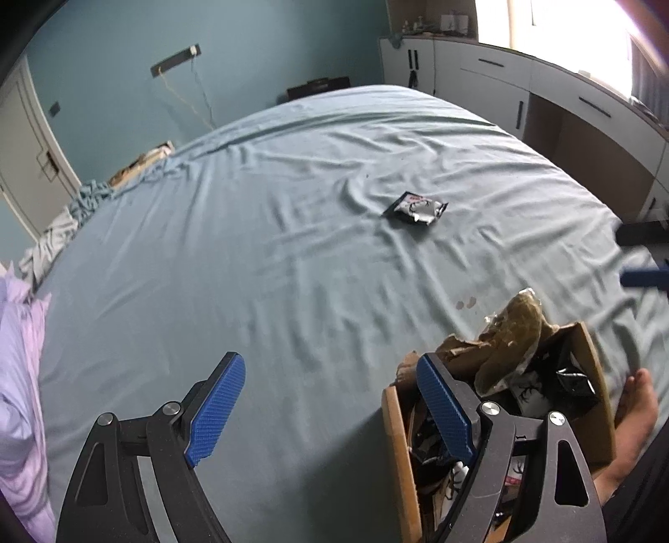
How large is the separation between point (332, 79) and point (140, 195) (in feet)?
4.572

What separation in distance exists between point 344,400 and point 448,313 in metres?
0.130

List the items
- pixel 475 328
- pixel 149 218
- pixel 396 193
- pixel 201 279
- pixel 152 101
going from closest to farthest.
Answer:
pixel 475 328 → pixel 201 279 → pixel 396 193 → pixel 149 218 → pixel 152 101

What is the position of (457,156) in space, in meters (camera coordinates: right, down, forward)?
(0.231, -0.237, 0.392)

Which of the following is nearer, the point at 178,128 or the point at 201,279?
the point at 201,279

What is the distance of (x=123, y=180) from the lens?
1.001 m

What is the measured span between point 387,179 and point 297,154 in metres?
0.211

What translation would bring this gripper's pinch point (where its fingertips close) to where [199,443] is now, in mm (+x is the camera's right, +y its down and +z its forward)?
(-42, 16, -67)

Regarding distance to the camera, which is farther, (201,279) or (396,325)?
(201,279)

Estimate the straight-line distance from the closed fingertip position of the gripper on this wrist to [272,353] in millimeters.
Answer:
128

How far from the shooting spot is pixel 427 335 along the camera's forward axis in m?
0.230

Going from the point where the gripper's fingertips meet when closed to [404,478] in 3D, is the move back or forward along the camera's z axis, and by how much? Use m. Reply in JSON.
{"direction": "back", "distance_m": 0.022}

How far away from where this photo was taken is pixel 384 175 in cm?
38.2

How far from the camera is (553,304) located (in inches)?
8.36

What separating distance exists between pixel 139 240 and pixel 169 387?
0.347 meters

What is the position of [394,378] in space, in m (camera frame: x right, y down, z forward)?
(0.055, 0.083, 0.213)

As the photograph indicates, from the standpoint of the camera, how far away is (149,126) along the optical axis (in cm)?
114.4

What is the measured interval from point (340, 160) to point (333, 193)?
0.344 feet

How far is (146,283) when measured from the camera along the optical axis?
33.1cm

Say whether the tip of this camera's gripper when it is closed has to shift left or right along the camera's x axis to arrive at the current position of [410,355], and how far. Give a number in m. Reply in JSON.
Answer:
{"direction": "right", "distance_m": 0.049}

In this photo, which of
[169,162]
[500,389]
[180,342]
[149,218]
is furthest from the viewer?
[169,162]

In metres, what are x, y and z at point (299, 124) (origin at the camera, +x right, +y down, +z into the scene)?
(-0.086, -0.425, 0.587)

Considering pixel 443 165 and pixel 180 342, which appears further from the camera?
pixel 443 165

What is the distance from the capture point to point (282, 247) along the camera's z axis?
0.321 meters

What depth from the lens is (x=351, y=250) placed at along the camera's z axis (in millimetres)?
300

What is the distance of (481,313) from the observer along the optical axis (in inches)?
9.13

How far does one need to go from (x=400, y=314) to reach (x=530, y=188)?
0.345 metres
